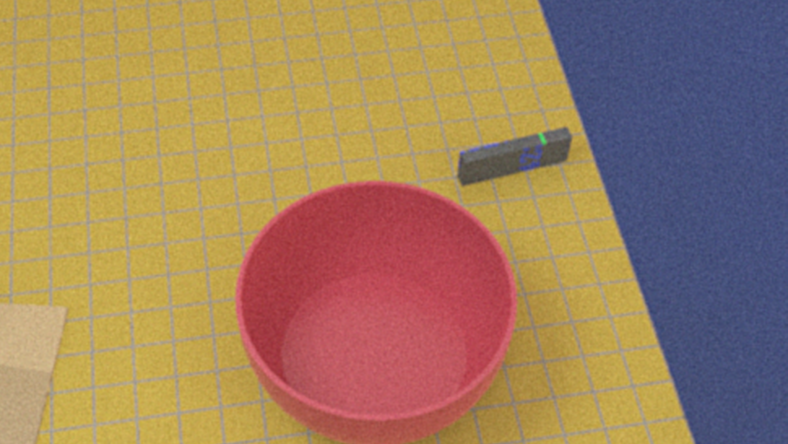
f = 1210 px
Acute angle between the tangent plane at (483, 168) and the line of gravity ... 0°
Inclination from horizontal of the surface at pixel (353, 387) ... 0°
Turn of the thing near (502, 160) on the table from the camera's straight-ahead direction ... 70°
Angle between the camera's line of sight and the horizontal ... 54°
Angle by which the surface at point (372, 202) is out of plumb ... 4°
